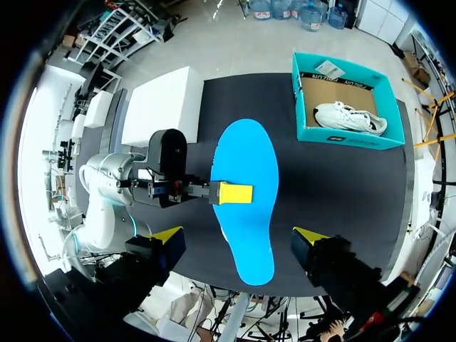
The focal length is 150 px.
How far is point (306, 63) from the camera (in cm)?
38.1
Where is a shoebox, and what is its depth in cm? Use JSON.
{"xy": [306, 85], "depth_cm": 47.5}
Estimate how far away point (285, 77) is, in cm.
50.2
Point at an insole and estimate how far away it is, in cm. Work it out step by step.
Pixel: (246, 206)
Edge pixels: (209, 200), (274, 203)
Span in pixels = √((274 − 209)² + (203 − 200)²) = 65 px
Physical span ≈ 8.0 cm
Depth = focal length × physical span / span in pixels = 150 × 8.0 / 65 = 18.5 cm
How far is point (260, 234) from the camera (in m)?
0.18
